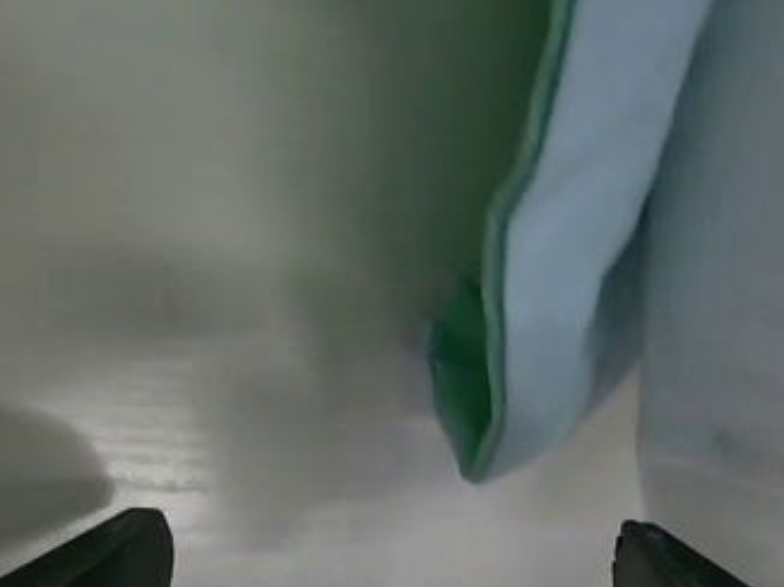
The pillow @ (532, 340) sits 40 mm from the gripper's fingertips.
